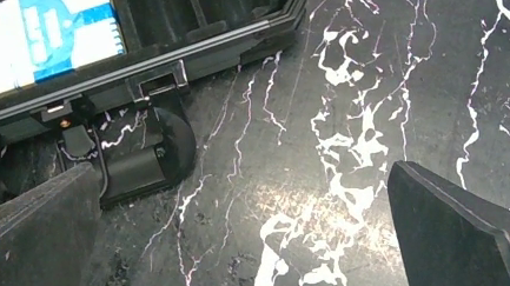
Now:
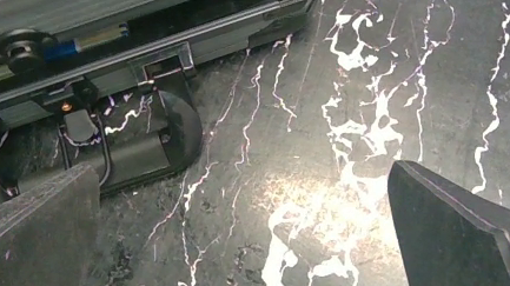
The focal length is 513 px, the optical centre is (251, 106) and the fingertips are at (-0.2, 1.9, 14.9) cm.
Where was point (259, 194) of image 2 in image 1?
[251, 206]
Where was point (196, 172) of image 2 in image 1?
[190, 185]
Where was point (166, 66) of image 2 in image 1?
[161, 83]
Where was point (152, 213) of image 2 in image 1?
[148, 225]
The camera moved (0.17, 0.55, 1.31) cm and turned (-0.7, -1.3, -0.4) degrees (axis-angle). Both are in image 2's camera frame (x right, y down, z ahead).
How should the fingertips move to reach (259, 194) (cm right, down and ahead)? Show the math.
In image 1: (251, 206)
Lens distortion: small
Without the rotation = (251, 206) rotated by (0.7, 1.3, 0.4) degrees = (262, 200)
Parallax in y = 200 - 194 = 6 px, too small to triangulate
Depth by eye ≈ 30.6 cm
Right of the camera = (x - centre x) · depth / focal length = (259 - 251) · 30.6 / 513 = 0.5 cm
Down from the camera = (y - centre y) · depth / focal length = (194 - 106) · 30.6 / 513 = 5.2 cm
Offset = (right, down, depth) - fingertips = (0.5, 5.2, 30.6) - (-0.2, 1.9, 14.9) = (0.7, 3.3, 15.7) cm
Between the fingers? no
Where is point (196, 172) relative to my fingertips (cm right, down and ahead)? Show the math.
In image 1: (190, 185)
Lens distortion: small
Without the rotation = (190, 185) rotated by (0.7, 1.3, 0.4) degrees = (201, 178)
Parallax in y = 178 - 172 = 6 px, too small to triangulate
Depth by eye ≈ 31.3 cm
Right of the camera = (x - centre x) · depth / focal length = (196 - 251) · 31.3 / 513 = -3.4 cm
Down from the camera = (y - centre y) · depth / focal length = (172 - 106) · 31.3 / 513 = 4.0 cm
Offset = (right, down, depth) - fingertips = (-3.4, 4.0, 31.3) - (-0.2, 1.9, 14.9) = (-3.2, 2.1, 16.4) cm
Between the fingers? no
